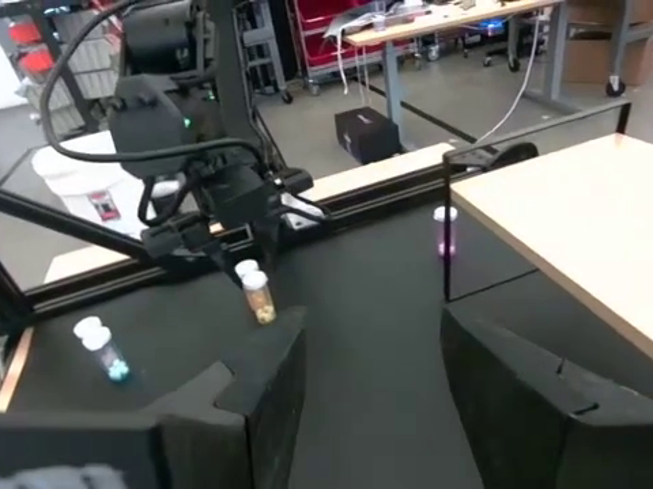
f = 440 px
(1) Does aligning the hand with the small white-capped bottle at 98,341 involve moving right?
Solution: no
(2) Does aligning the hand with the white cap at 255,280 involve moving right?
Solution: no
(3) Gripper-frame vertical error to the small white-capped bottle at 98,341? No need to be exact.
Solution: 19 cm down
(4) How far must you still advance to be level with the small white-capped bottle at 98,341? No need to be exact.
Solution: roughly 29 cm
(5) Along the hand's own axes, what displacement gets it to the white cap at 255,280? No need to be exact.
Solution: 10 cm left, 15 cm down, 35 cm forward
